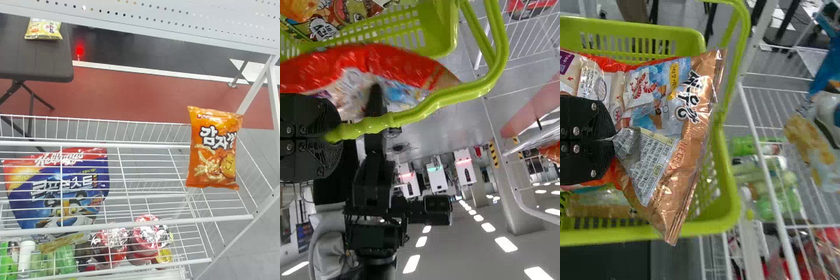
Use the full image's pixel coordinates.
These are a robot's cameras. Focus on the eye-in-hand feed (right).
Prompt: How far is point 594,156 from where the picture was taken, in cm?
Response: Close to 14.6 centimetres.

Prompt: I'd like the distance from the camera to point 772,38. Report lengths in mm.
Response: Maybe 2118 millimetres.

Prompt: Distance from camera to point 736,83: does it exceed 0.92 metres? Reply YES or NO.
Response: NO

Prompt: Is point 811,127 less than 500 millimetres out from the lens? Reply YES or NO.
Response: YES

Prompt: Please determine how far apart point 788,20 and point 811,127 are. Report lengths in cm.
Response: 196.9 centimetres or so.

